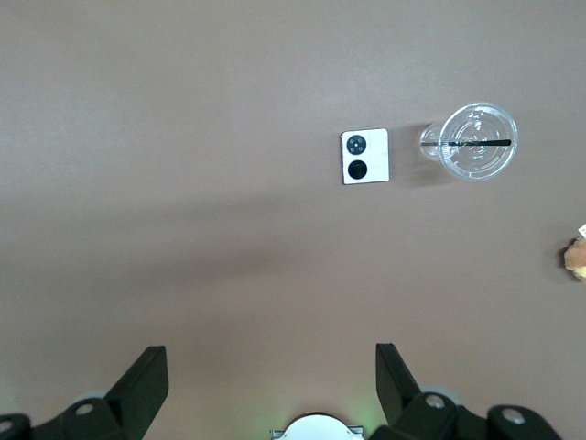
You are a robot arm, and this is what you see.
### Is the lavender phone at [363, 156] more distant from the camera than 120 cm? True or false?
false

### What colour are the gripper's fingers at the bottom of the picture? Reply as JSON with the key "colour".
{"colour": "black"}

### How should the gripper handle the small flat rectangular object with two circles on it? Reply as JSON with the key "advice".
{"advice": "Grip it gently by its opposite edges and avoid pressing on or scratching the two circles."}

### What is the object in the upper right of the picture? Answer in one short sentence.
It is a clear, see-through cup with a thin dark stick or straw in it.

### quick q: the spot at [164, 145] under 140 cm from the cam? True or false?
true

